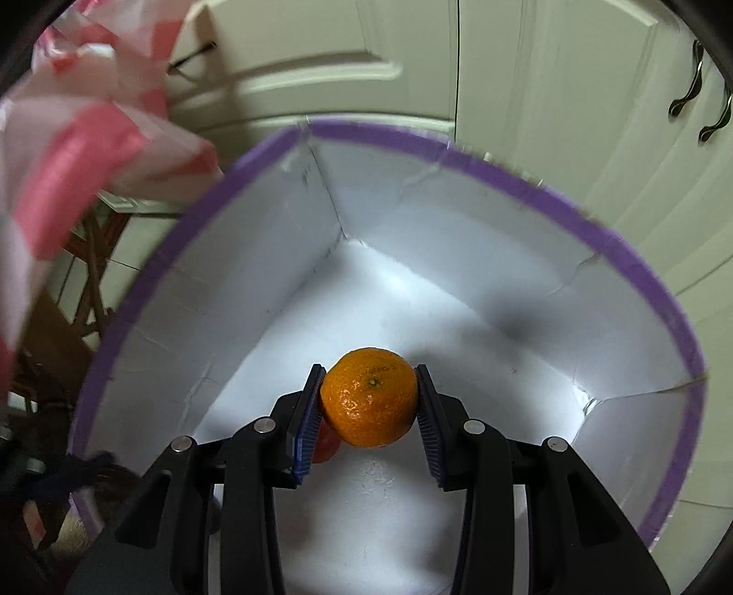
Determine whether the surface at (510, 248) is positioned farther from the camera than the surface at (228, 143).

No.

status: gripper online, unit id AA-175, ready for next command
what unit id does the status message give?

the unit id is AA-175.

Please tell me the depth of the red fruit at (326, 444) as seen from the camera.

152 mm.

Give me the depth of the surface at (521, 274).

132 mm.

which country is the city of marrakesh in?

marrakesh is in morocco.

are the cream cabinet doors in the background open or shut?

they look shut

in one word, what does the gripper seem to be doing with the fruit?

grasping

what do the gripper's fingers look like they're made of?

they look like they're made of black plastic with some metal screws.

